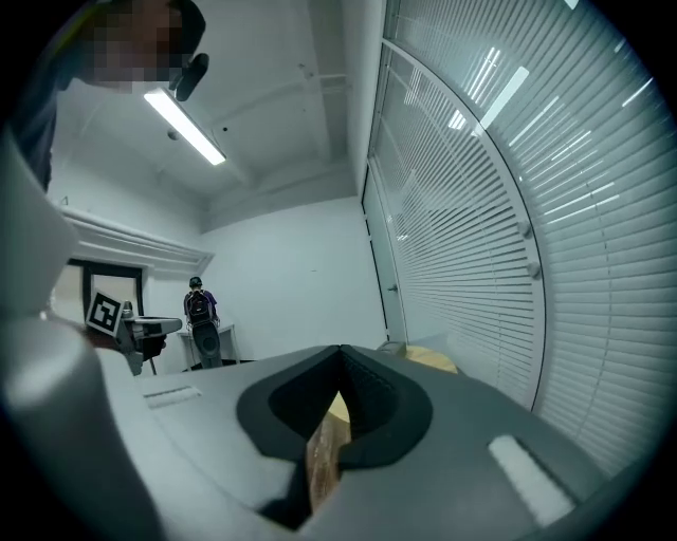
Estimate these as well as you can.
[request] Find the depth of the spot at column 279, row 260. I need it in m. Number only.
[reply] 2.313
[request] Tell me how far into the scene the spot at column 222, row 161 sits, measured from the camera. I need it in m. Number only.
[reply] 1.416
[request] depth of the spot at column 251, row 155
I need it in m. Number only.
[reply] 2.040
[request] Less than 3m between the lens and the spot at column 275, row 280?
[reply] yes
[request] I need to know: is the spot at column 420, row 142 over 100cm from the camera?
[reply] no
